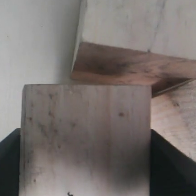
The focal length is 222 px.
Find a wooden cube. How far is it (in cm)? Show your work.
Pixel: (86, 119)
Endpoints: (20, 141), (149, 143)
Apparent span = √((149 − 20)² + (143 − 141)²) = 129 px
Real span ≈ 5.6 cm
Distance = focal length × real span ÷ apparent span = 222 × 5.6 ÷ 129 = 9.6 cm
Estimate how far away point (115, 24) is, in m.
0.12
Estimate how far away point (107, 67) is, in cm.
14.7
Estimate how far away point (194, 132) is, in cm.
13.4
